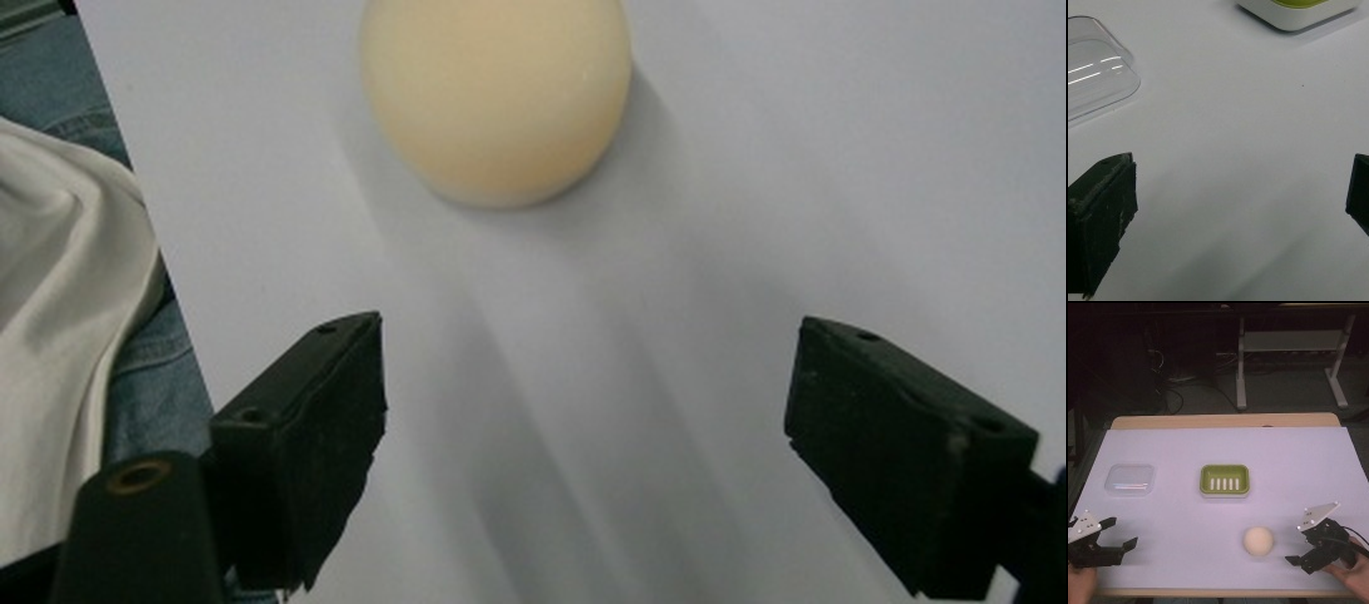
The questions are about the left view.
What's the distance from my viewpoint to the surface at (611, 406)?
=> 133 millimeters
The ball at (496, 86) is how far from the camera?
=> 118 millimeters
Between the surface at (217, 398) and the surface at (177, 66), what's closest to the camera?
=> the surface at (217, 398)
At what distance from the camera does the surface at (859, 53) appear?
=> 155 millimeters
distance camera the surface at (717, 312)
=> 137 millimeters
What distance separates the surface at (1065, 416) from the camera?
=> 127 millimeters
